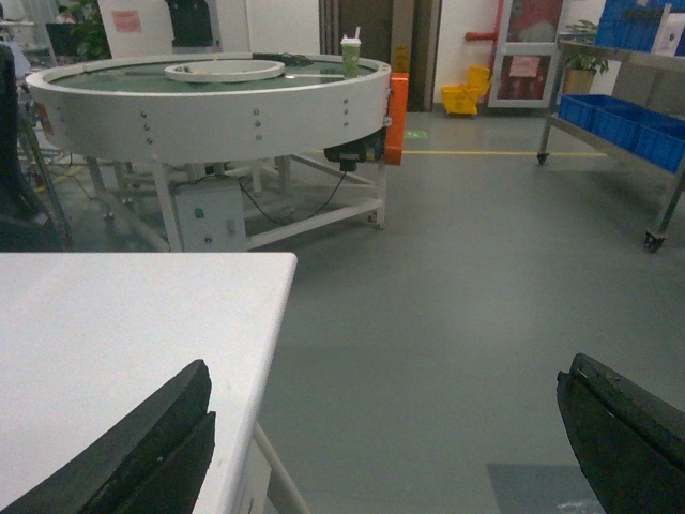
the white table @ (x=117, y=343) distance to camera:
0.501 meters
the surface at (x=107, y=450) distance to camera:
0.073 meters
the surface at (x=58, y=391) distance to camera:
0.437 meters
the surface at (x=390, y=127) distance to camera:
2.113 meters
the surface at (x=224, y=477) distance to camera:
0.353 meters
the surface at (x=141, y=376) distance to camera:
0.453 meters
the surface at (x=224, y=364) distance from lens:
0.468 meters
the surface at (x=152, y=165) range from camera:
1.584 meters
